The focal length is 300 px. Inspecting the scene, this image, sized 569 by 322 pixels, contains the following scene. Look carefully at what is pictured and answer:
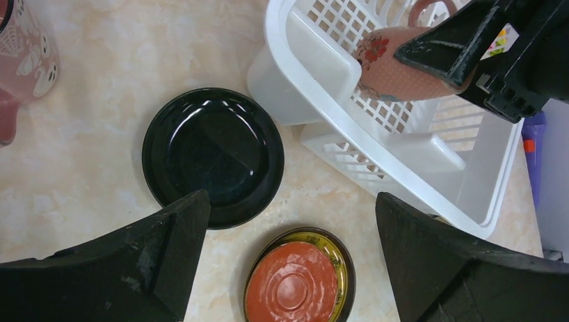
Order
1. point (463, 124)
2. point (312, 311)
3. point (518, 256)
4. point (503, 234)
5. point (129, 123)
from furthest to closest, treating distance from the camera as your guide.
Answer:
point (503, 234)
point (463, 124)
point (312, 311)
point (129, 123)
point (518, 256)

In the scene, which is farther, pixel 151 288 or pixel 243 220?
pixel 243 220

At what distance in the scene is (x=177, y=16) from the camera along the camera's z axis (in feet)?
1.084

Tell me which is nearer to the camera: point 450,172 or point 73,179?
point 73,179

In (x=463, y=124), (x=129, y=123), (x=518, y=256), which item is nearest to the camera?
(x=518, y=256)

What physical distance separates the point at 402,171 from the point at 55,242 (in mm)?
315

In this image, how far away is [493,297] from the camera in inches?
2.41

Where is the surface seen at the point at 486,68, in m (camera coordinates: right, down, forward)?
(0.159, -0.073, 0.231)

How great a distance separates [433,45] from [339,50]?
3.37 inches

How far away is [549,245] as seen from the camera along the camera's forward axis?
66.6 centimetres

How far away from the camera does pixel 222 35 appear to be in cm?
35.0

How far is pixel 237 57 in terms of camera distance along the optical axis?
0.357 meters

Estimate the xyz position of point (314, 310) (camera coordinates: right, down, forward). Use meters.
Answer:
(0.035, 0.178, 0.355)

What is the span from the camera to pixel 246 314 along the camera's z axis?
1.041 feet

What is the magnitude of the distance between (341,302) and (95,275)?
14.43 inches

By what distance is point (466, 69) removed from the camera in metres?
0.221

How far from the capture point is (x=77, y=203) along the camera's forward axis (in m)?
0.279

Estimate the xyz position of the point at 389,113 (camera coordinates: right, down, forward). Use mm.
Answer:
(155, -71, 443)

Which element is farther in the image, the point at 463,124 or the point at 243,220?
the point at 463,124

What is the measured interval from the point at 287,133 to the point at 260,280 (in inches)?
6.87

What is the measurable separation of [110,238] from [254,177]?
257 mm

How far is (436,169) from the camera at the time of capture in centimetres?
38.4

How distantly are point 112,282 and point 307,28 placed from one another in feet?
0.866
